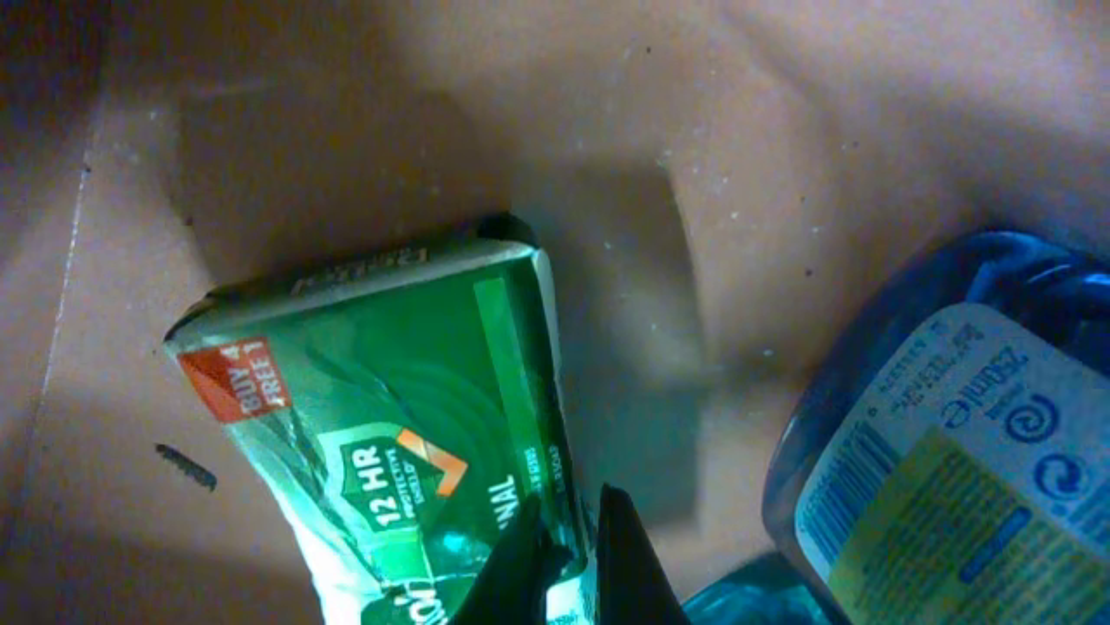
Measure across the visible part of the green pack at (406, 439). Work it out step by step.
Real span ≈ 5.2 cm
Edges: (250, 462), (563, 417)
Span in the image = √((563 − 250)² + (462 − 417)²) = 316 px
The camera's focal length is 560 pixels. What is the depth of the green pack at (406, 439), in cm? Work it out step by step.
Depth = focal length × real span ÷ span in the image = 560 × 5.2 ÷ 316 = 9.2 cm
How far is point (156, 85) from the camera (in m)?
0.089
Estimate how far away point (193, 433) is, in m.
0.115
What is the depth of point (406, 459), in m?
0.092
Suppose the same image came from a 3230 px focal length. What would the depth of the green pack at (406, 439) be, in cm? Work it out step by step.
Depth = focal length × real span ÷ span in the image = 3230 × 5.2 ÷ 316 = 53.2 cm
